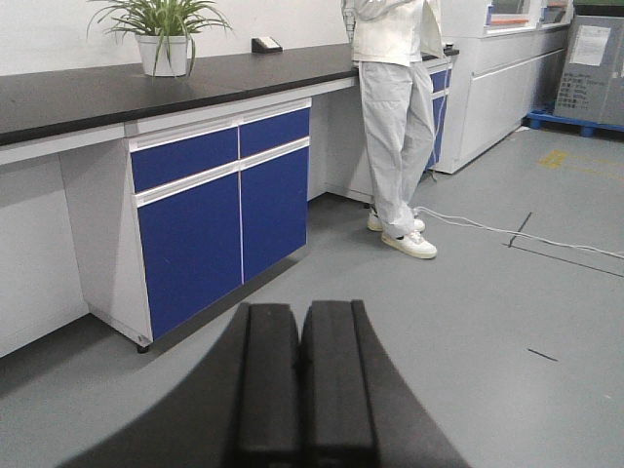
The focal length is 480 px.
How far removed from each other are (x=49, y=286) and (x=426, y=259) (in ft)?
4.685

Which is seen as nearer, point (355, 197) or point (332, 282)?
point (332, 282)

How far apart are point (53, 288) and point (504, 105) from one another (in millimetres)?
3198

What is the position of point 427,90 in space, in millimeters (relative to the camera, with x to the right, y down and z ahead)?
(531, -512, 2029)

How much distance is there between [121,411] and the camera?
50.42 inches

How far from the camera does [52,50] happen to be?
1.677m

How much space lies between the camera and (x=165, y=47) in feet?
5.093

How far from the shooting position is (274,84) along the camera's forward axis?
1547mm

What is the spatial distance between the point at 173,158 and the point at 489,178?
7.636ft

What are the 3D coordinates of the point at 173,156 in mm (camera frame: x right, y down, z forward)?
(-344, -151, 1304)

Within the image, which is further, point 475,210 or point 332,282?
point 475,210

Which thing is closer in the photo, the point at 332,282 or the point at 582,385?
the point at 582,385

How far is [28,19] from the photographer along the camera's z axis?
1.587 m

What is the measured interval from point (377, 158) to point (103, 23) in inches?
45.93

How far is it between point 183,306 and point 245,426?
4.813 feet

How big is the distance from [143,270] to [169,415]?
131.8cm

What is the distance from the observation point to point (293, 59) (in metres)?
2.195

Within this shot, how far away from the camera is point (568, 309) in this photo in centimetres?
175.0

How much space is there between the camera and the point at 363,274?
1937 millimetres

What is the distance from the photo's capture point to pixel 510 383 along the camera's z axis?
4.566ft

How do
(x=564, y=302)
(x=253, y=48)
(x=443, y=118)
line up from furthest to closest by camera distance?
1. (x=443, y=118)
2. (x=253, y=48)
3. (x=564, y=302)

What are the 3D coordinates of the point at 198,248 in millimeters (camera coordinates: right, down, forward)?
(-311, 109, 1468)

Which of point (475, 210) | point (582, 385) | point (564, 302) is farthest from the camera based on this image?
point (475, 210)
